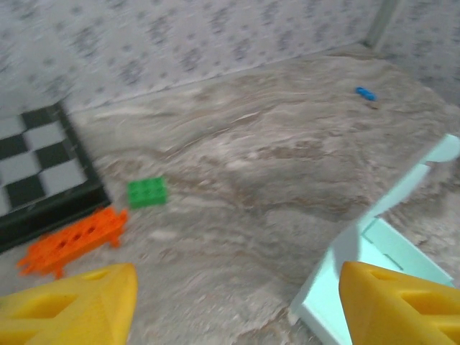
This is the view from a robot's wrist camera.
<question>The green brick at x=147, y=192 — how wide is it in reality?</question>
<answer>I'd put it at 0.048 metres.</answer>
